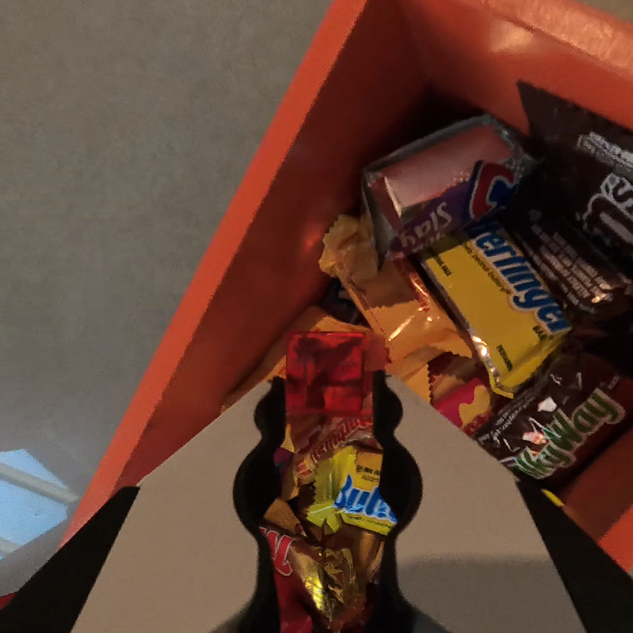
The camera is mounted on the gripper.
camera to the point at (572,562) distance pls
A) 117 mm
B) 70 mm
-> B) 70 mm
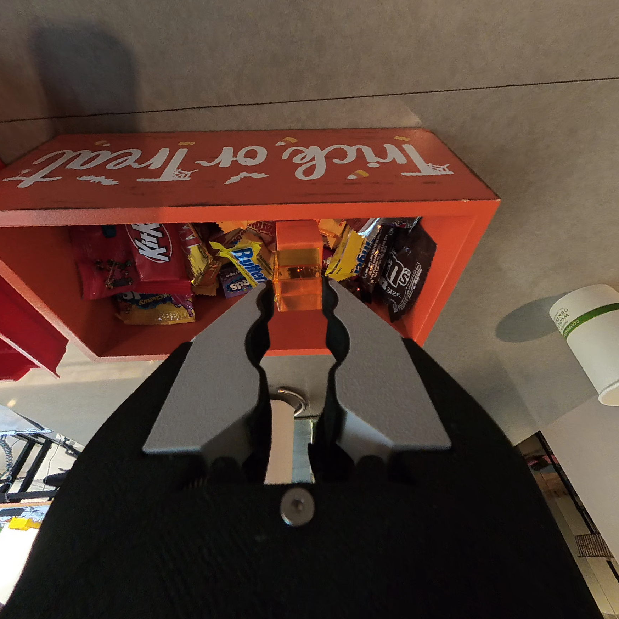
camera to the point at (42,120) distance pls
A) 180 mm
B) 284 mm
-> A) 180 mm
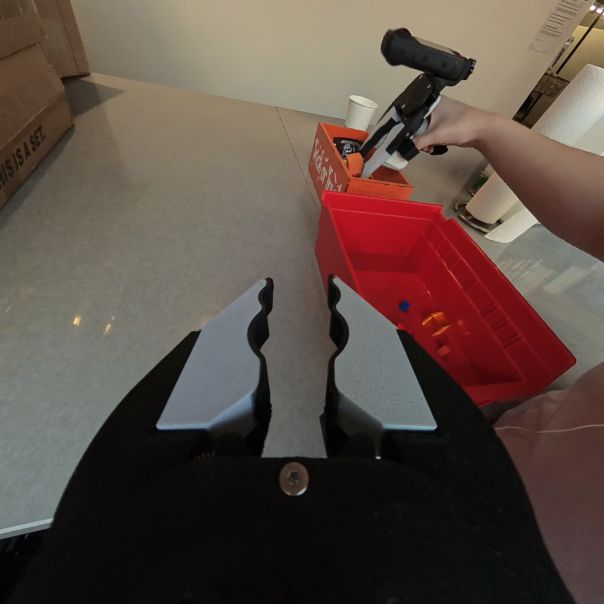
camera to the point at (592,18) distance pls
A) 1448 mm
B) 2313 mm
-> B) 2313 mm
